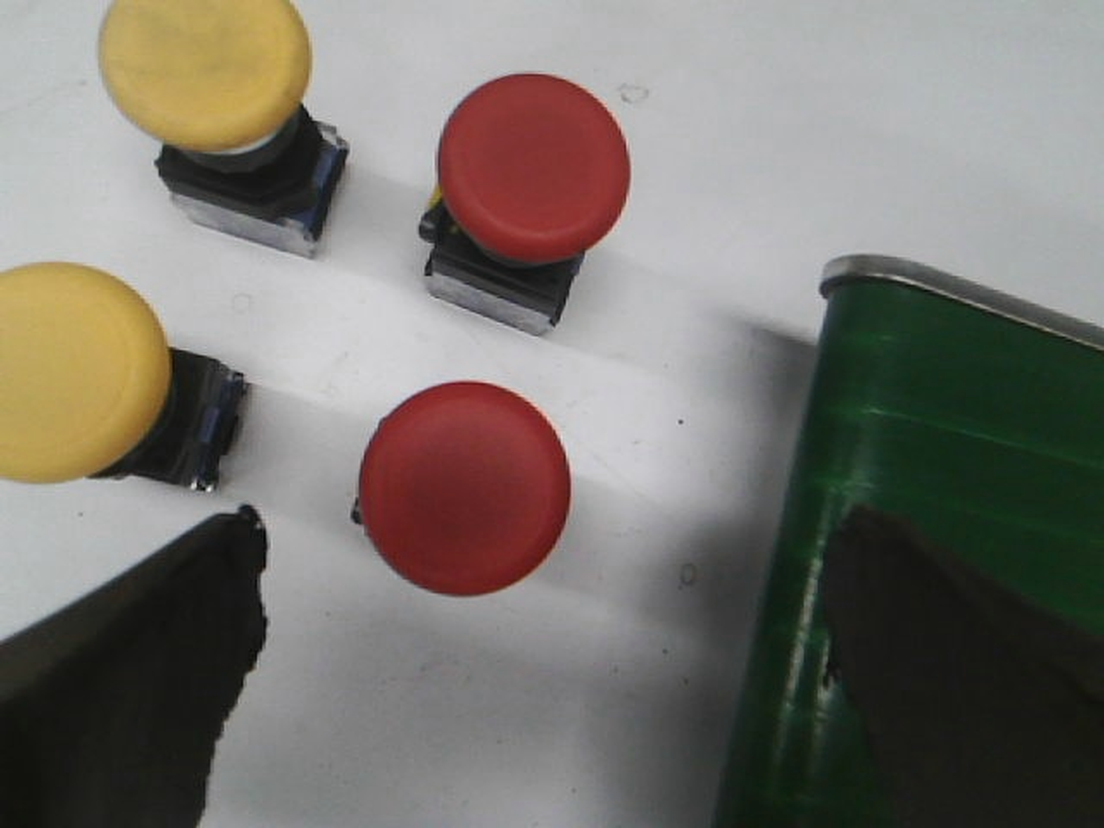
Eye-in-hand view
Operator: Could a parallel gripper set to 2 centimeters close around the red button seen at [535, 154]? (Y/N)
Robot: N.
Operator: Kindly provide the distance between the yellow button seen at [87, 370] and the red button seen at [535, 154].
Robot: 9.0 centimeters.
